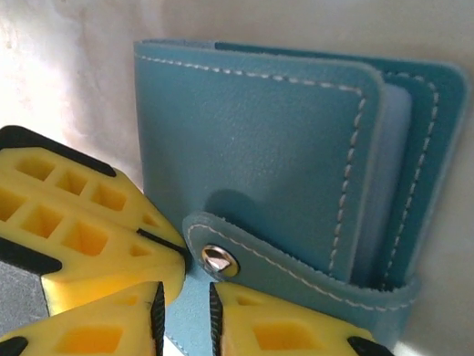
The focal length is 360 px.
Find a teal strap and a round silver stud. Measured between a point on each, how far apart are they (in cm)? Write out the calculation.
Teal strap: at (295, 274), depth ≈ 7.1 cm
Round silver stud: at (218, 260), depth ≈ 8.6 cm
Offset in the image plane ≈ 1.4 cm
Depth offset = 8.6 − 7.1 = 1.5 cm
Total distance = √(offset in the image plane² + depth offset²) = √(1.4² + 1.5²) = 2.1 cm
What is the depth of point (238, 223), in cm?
8.3
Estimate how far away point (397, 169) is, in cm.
6.4
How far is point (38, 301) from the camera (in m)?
0.081
